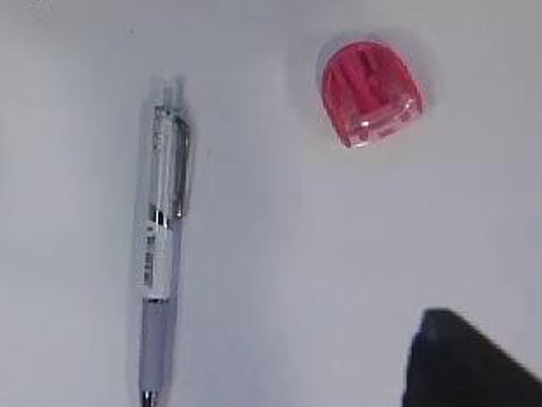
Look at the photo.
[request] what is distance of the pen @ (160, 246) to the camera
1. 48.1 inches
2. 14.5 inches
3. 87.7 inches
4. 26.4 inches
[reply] 2
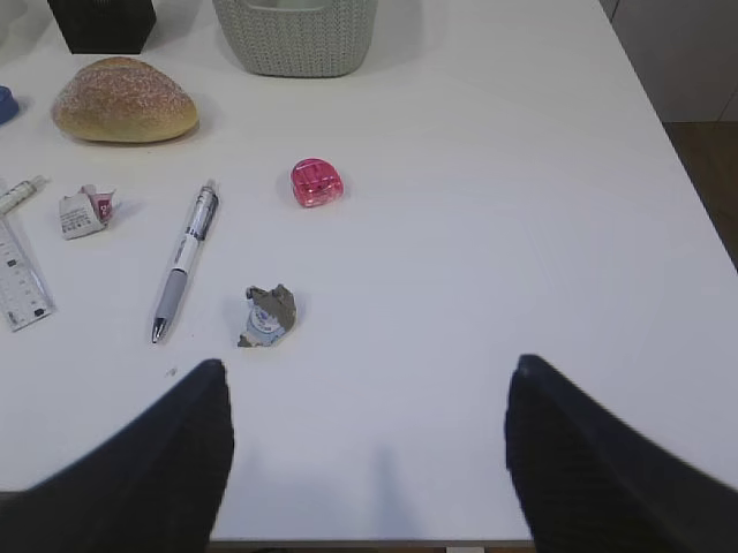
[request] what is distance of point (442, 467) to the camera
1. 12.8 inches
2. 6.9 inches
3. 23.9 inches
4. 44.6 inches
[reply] 1
